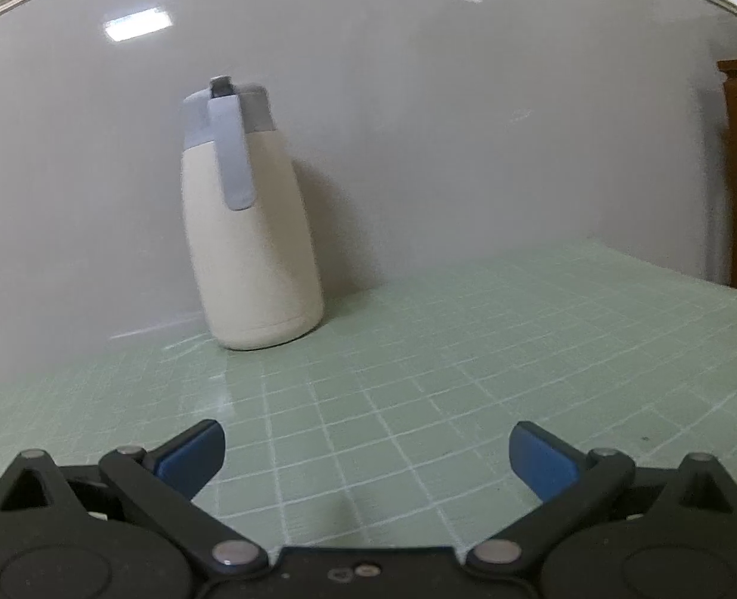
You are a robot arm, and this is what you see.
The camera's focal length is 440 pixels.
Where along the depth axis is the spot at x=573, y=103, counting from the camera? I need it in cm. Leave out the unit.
57.6

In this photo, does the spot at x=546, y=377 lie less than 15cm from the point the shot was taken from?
No.

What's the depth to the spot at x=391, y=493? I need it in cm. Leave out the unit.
20.6

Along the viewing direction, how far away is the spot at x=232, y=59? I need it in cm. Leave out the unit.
46.4

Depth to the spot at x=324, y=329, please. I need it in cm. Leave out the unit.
45.1

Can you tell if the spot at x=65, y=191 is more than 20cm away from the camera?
Yes.

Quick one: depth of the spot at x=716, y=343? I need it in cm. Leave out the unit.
27.4

